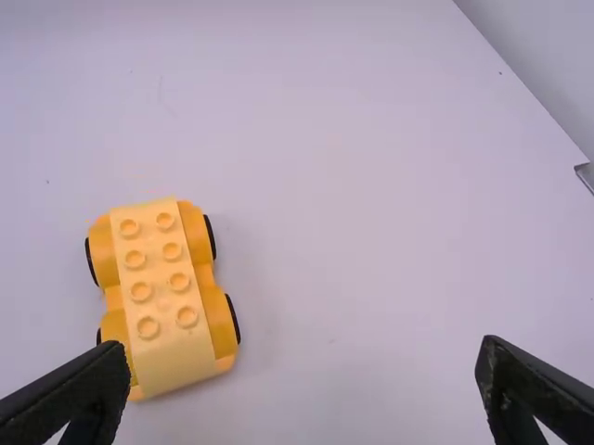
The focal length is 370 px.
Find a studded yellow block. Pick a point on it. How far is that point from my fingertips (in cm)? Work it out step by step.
Where the fingertips would meet: pixel (300, 360), depth ~ 9.5 cm
Studded yellow block: pixel (149, 250), depth ~ 16.5 cm
Ahead = object depth - fingertip depth = 16.5 - 9.5 = 7.0 cm
Right of the fingertips ~ -6.8 cm
Down from the fingertips ~ -2.4 cm
Straight-line distance = sqrt(ahead**2 + right**2 + down**2) = sqrt(7.0**2 + (-6.8)**2 + (-2.4)**2) = 10.0 cm
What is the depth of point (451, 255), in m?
0.250
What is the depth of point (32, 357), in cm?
17.0
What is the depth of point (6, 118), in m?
0.228
